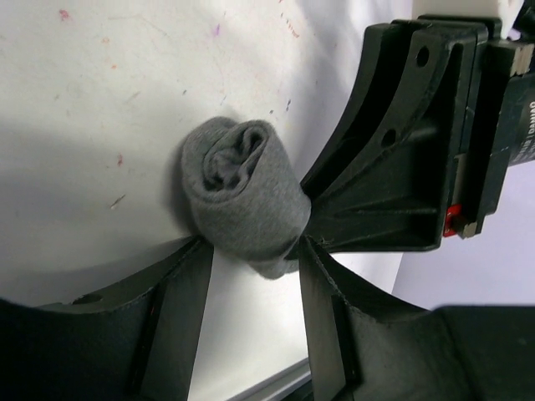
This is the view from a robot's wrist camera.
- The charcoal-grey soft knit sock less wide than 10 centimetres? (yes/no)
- Yes.
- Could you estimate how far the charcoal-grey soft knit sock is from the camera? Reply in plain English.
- In this image, the depth of the charcoal-grey soft knit sock is roughly 12.6 centimetres.
